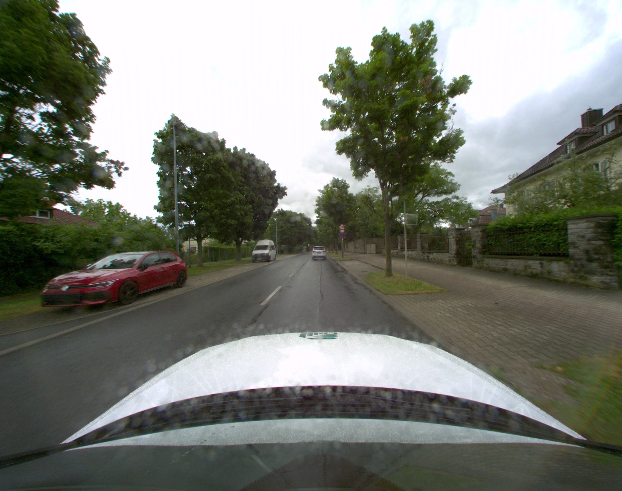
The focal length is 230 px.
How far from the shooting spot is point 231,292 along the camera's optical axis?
799cm

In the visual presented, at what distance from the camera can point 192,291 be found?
8.36m

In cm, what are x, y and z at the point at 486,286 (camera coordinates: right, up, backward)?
(524, -128, -714)

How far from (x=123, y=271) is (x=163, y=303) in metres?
1.41

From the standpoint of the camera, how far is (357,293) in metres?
7.43

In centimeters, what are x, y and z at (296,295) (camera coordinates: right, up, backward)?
(-58, -159, -729)

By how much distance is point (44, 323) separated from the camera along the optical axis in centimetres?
504

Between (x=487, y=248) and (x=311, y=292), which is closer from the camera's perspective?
(x=311, y=292)

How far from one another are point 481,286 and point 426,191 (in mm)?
20775

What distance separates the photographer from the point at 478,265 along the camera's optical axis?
423 inches

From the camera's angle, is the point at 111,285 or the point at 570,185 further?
the point at 570,185

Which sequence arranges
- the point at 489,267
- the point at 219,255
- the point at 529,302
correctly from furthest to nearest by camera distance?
the point at 219,255 > the point at 489,267 > the point at 529,302

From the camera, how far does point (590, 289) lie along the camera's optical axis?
6.00m

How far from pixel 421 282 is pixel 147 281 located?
8.99 m

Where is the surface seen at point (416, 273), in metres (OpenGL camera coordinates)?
(4.53, -1.32, -10.43)

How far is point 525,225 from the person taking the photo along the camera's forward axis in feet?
27.5

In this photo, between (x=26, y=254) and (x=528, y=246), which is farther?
(x=26, y=254)

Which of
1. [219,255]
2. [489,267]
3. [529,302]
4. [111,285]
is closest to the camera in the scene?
[529,302]

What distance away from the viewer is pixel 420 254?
16875 millimetres

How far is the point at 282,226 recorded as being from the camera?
5089cm

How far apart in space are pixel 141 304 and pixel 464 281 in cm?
1000

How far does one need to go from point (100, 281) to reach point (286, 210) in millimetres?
48615

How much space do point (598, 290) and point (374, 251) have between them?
94.2 feet
